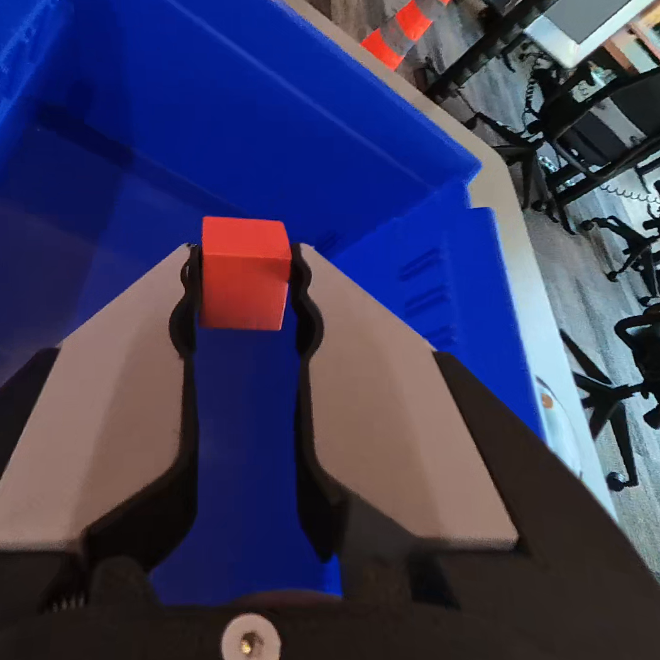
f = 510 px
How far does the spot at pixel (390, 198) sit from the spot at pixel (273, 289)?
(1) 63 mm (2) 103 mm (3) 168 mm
(3)
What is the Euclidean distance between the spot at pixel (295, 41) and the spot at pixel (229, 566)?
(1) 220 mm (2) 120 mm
(1)
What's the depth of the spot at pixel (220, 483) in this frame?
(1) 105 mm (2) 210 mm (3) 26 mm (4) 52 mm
(2)
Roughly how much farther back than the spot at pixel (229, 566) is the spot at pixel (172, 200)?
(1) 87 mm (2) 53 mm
(2)
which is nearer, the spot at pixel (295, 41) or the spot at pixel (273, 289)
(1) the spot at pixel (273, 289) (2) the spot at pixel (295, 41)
(1)
